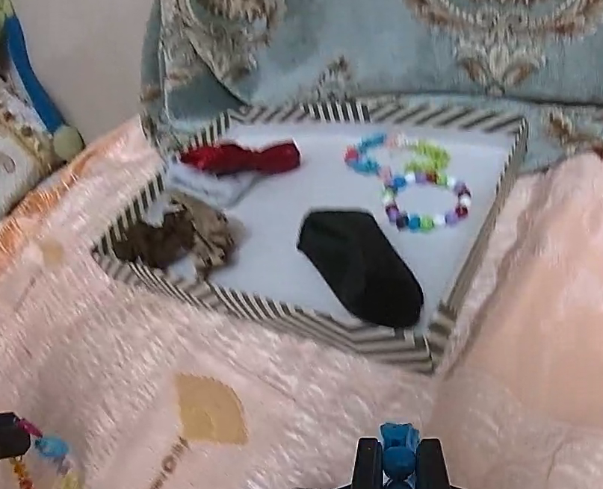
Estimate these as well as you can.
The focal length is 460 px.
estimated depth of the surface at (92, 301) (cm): 40.3
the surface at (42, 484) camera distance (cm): 26.1
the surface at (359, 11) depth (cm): 43.2
